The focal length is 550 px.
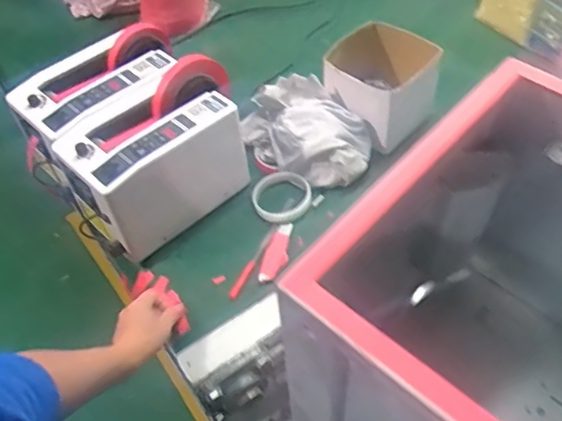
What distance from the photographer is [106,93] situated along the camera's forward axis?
757 mm

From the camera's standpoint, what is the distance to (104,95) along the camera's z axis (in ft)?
2.484

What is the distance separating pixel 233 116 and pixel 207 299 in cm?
23.8

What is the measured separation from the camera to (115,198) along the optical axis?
0.660 meters

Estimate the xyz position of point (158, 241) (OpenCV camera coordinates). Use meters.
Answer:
(-0.164, 0.042, 0.743)

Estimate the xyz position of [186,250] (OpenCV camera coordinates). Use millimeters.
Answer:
(-129, 54, 756)

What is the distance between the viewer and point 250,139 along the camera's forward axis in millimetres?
871

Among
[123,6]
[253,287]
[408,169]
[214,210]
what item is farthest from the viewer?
[123,6]

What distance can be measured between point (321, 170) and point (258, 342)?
0.266m

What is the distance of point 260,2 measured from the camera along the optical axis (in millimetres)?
1145

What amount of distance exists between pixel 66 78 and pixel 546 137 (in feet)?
2.130

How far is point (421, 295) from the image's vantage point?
0.694 meters

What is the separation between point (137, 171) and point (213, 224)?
6.05 inches

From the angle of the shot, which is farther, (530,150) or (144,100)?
(144,100)

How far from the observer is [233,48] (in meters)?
1.076

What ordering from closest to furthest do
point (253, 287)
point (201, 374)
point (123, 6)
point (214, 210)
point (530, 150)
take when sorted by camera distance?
1. point (530, 150)
2. point (201, 374)
3. point (253, 287)
4. point (214, 210)
5. point (123, 6)

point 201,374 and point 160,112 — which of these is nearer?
point 201,374

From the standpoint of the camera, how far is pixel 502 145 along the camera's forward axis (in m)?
0.508

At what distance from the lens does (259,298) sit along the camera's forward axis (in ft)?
2.264

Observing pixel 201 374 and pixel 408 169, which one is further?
pixel 201 374

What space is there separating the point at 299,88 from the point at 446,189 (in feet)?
1.189

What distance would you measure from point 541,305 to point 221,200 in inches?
17.40

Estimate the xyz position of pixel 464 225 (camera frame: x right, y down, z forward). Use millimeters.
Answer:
(189, 15, 562)
